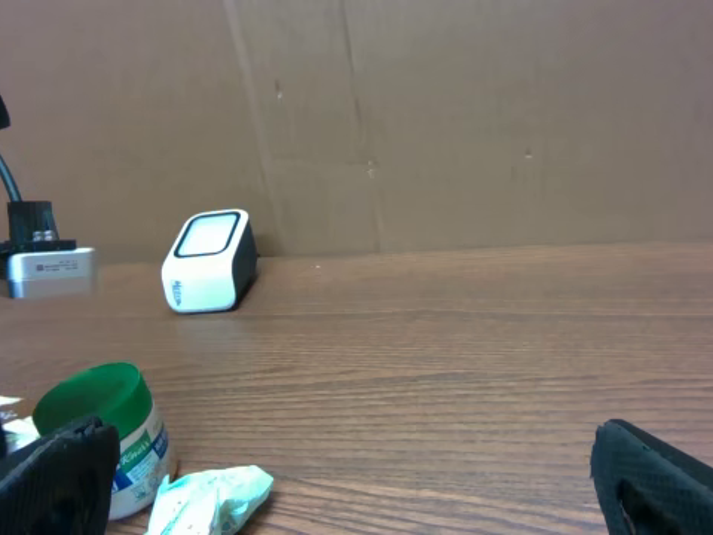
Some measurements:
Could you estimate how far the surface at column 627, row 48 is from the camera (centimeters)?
48.9 cm
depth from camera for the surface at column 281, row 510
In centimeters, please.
31.1 cm
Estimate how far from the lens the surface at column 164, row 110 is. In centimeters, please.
67.0 cm
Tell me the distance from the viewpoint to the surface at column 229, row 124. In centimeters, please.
64.9 cm
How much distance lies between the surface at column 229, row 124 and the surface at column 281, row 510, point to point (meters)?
0.502 m
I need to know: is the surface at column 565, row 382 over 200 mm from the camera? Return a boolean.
true
